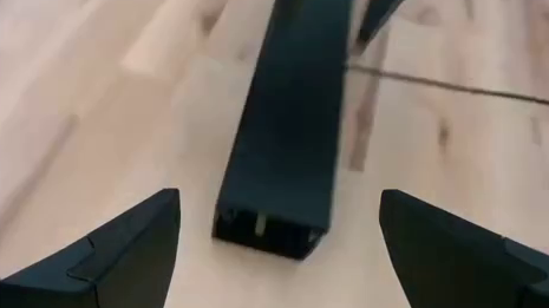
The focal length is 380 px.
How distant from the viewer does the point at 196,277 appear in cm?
19.2

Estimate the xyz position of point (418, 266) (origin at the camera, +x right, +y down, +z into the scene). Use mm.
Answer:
(33, 25, 90)

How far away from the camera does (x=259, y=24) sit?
0.29m

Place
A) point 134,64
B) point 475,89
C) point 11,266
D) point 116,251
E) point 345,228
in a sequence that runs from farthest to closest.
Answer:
point 475,89 → point 134,64 → point 345,228 → point 11,266 → point 116,251

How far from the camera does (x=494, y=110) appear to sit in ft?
0.95

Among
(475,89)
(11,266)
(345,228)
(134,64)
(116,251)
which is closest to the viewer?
(116,251)

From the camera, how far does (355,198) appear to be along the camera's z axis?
9.13 inches

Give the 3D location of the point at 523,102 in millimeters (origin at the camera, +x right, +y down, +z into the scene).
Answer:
(190, -40, 301)

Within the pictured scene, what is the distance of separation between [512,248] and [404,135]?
19.6 centimetres

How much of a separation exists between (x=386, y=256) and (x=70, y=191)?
0.18 m

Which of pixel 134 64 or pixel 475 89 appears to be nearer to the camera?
pixel 134 64

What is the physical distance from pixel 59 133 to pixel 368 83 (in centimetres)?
21.0

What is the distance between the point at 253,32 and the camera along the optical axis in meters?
0.29

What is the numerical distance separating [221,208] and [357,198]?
9.2cm

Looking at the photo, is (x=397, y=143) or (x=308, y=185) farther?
(x=397, y=143)

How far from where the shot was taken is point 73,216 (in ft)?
0.64

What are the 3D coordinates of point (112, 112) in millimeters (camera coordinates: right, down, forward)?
(-101, -26, 231)

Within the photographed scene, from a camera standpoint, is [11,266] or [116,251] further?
[11,266]

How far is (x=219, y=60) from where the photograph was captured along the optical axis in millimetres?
269

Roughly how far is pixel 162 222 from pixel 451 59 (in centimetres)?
29.4

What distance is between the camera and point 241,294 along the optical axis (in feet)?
0.63

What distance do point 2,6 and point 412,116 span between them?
0.30 metres

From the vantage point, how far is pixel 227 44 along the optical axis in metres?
0.28
